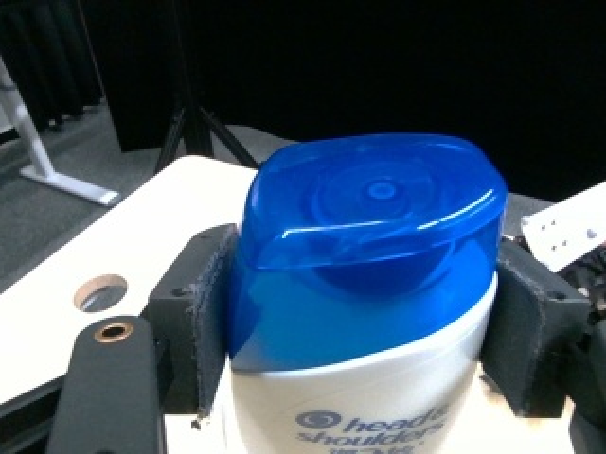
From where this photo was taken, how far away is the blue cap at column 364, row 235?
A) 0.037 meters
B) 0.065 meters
B)
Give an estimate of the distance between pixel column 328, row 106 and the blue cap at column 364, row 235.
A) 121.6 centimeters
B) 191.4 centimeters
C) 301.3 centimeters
A)
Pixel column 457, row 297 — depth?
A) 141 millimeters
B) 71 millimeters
B)
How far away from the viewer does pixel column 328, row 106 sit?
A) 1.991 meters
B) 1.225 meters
B)
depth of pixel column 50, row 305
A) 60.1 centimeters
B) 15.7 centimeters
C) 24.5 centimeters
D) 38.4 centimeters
D)
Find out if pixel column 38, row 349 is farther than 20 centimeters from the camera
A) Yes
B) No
A)
